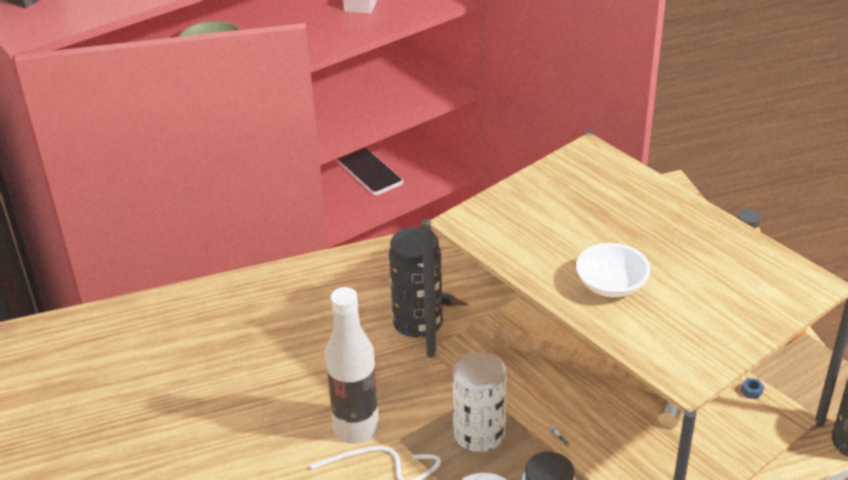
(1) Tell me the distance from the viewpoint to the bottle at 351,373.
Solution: 4.9ft
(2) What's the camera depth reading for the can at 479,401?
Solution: 4.9ft
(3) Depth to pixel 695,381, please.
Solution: 4.4ft
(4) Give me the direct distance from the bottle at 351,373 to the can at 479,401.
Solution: 0.5ft
